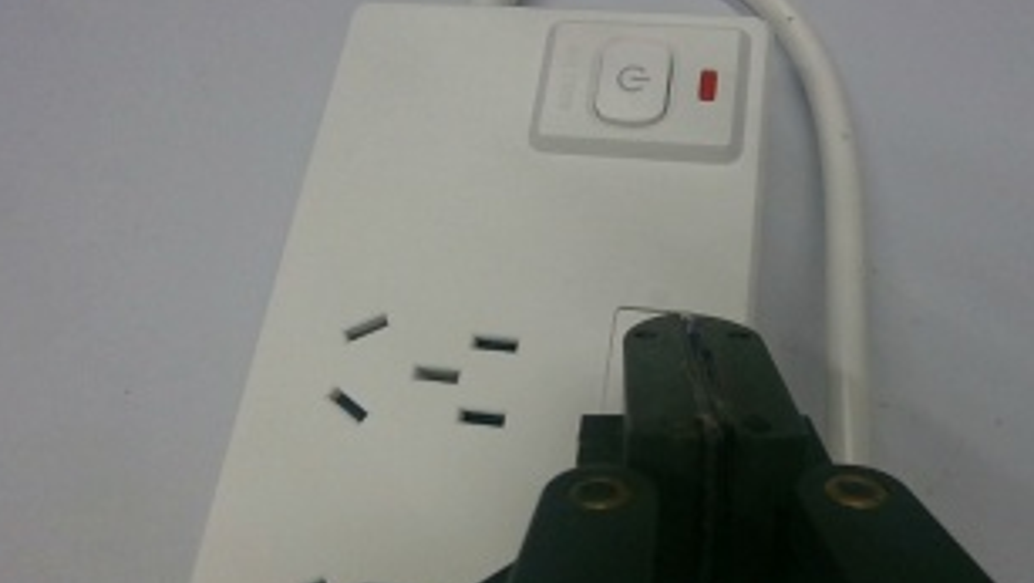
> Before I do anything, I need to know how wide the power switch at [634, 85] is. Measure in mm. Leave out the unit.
13
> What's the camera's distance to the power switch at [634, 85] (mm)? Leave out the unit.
134
